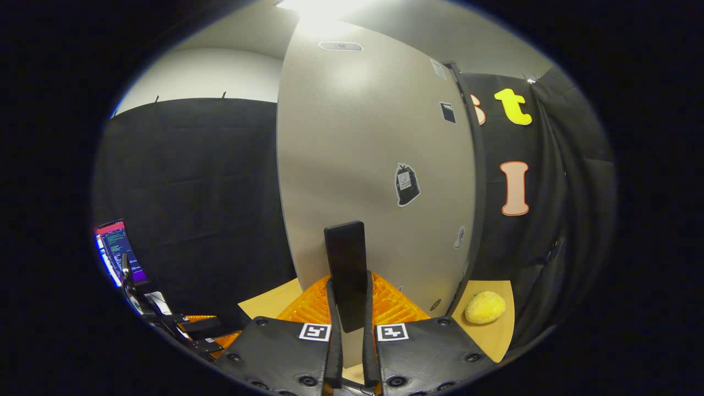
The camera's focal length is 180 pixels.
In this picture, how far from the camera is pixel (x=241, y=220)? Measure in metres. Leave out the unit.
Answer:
0.768
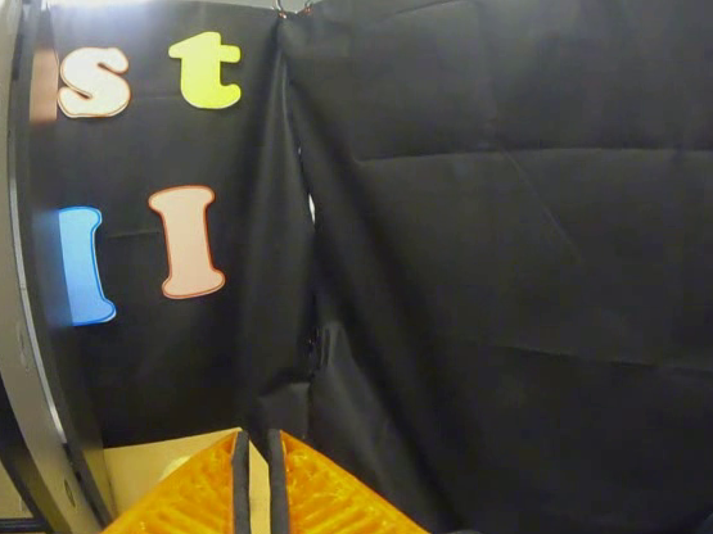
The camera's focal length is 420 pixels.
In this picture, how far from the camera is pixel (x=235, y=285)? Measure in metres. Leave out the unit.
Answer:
1.032
